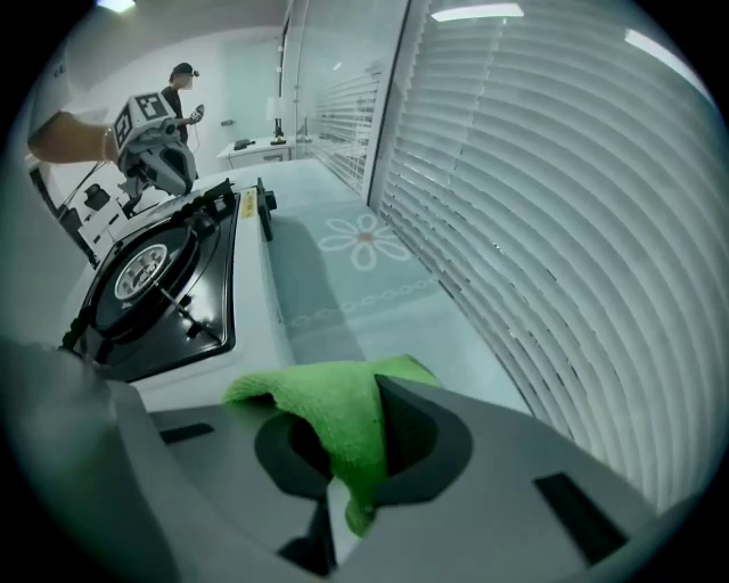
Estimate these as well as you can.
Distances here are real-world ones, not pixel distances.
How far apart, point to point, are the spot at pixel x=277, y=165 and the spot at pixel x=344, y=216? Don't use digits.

Forty-six centimetres.

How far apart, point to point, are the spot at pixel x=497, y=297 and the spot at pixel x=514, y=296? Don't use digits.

Two centimetres.

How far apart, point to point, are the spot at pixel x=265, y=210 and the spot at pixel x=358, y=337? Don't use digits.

Nineteen centimetres.

